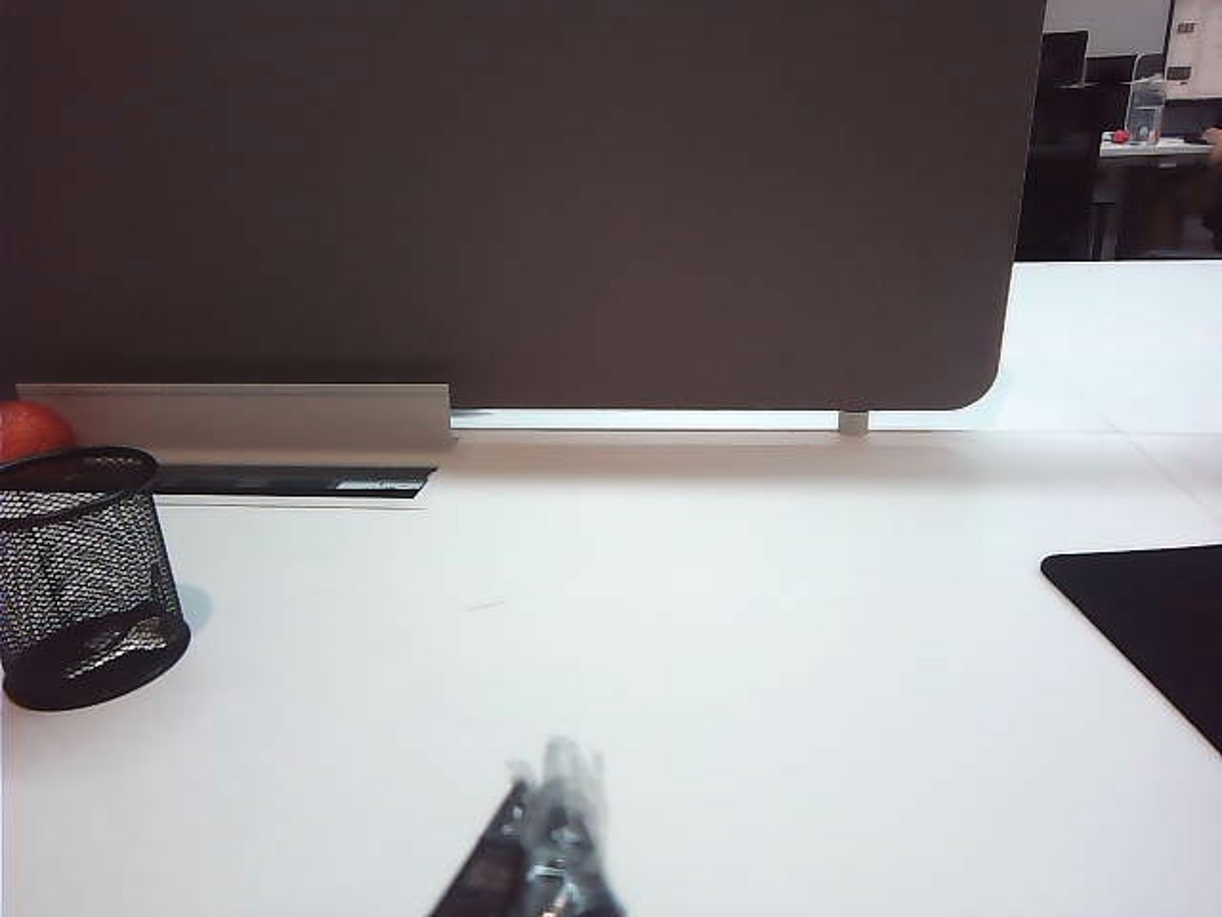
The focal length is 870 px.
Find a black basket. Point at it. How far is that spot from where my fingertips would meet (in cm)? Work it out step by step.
Where the fingertips would meet: pixel (540, 794), depth ≈ 9.6 cm
Black basket: pixel (90, 616), depth ≈ 41.2 cm
Forward = object depth - fingertip depth = 41.2 - 9.6 = 31.6 cm
Right of the fingertips ≈ -24.2 cm
Down from the fingertips ≈ 3.8 cm
Distance = √(forward² + right² + down²) = √(31.6² + (-24.2)² + 3.8²) = 40.0 cm
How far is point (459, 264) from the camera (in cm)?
67.1
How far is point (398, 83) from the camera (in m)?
0.620
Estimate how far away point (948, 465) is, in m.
0.638
